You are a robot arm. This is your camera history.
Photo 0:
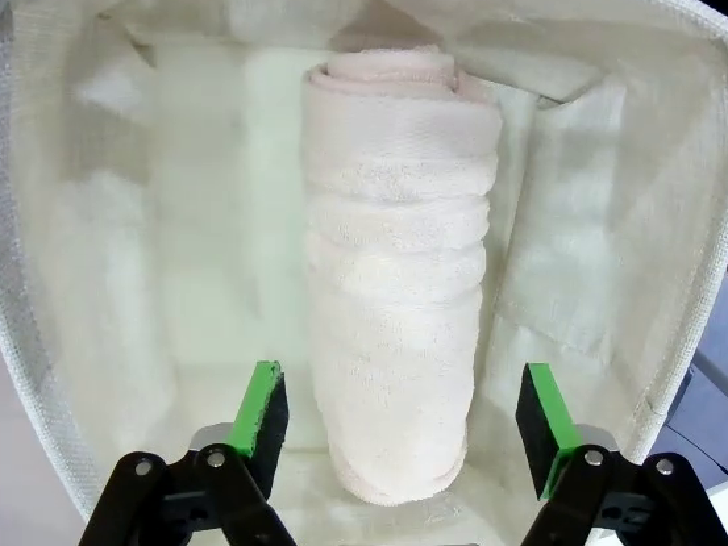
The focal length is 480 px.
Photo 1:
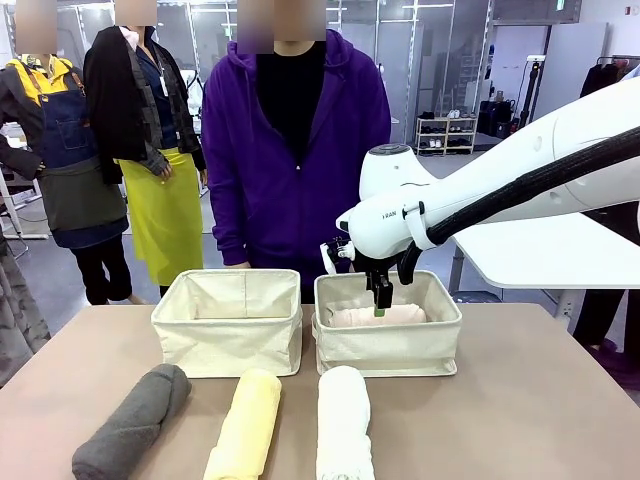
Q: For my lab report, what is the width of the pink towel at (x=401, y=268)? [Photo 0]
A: 7.0 cm
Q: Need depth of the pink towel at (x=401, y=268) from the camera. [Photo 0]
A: 17.5 cm
